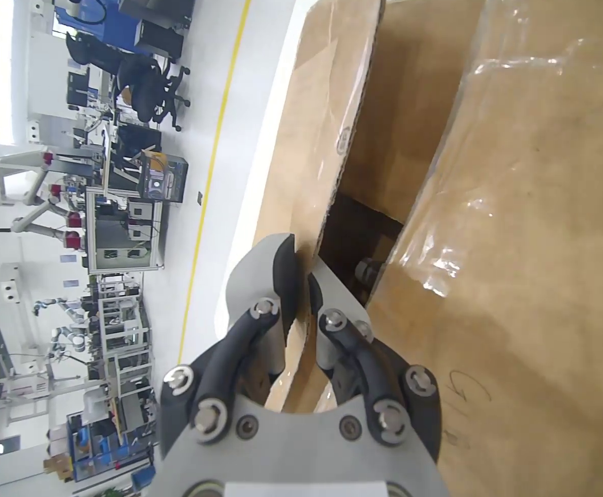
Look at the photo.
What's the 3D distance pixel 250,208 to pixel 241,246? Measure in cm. Around 9.5 cm.
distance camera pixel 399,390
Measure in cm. Pixel 399,390 sits about 6.7 cm away.
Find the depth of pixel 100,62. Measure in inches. Depth: 88.9 in.
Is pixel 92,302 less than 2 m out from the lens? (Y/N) N
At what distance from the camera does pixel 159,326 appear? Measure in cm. I'd estimate 365.5 cm.
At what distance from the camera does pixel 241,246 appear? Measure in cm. Its depth is about 56.6 cm.
